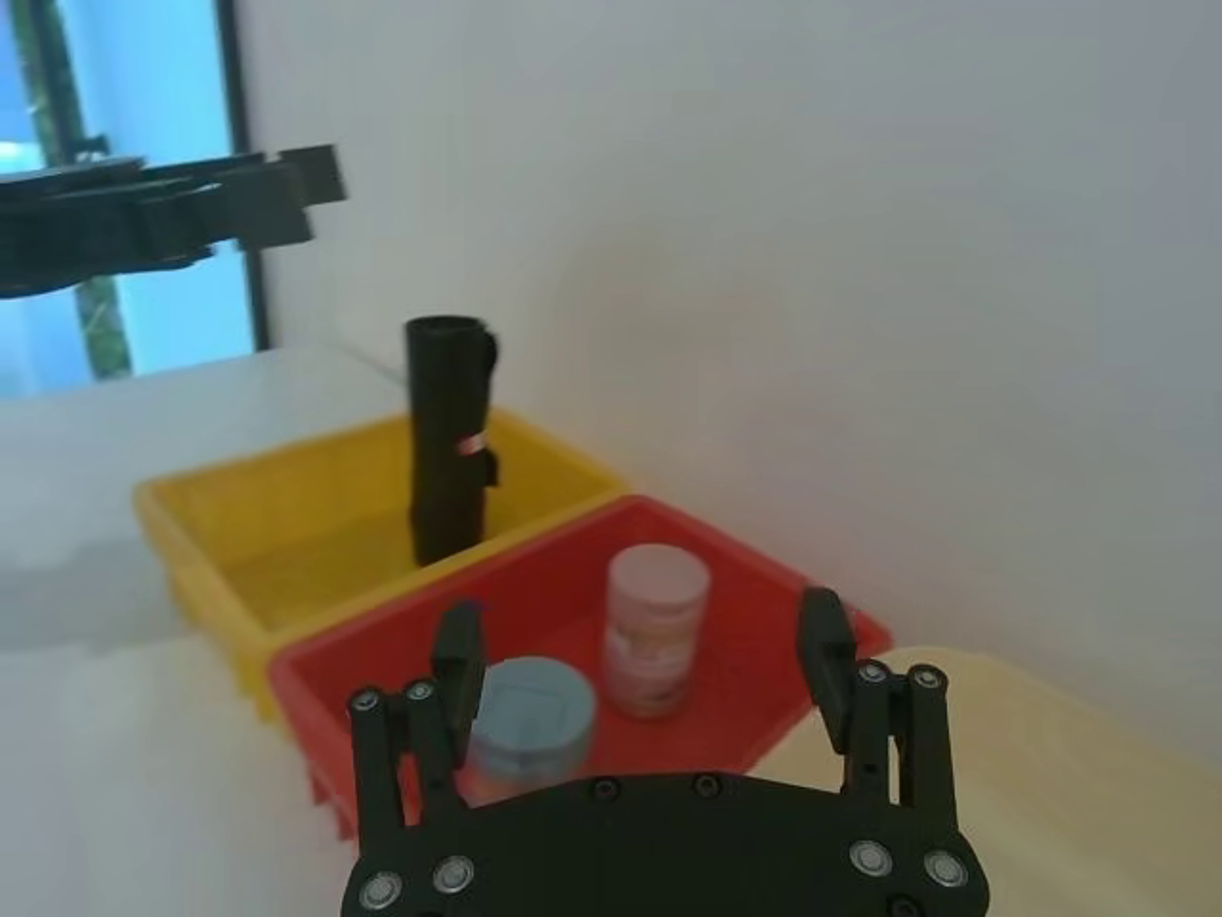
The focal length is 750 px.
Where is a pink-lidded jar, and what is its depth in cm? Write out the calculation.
Position in the image: (655, 581)
Opposite edges: (651, 717), (661, 546)
Span in the image = √((661 − 651)² + (717 − 546)²) = 171 px
True span ≈ 8.7 cm
Distance from the camera = focal length × true span / span in the image = 750 × 8.7 / 171 = 38.2 cm
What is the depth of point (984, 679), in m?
0.35
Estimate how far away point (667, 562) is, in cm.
37.8
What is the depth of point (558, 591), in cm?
42.5
